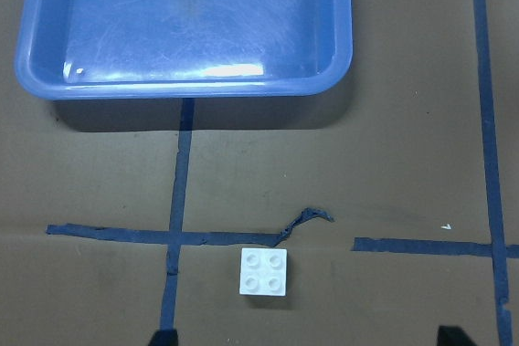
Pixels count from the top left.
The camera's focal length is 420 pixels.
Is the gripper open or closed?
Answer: Open
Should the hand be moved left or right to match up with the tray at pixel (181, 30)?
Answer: Left
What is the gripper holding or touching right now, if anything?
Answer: Nothing
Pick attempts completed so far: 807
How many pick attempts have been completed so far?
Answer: 807 pick attempts
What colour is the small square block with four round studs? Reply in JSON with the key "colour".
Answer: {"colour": "white"}
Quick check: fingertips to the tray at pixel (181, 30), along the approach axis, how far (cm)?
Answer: 22.0 centimeters
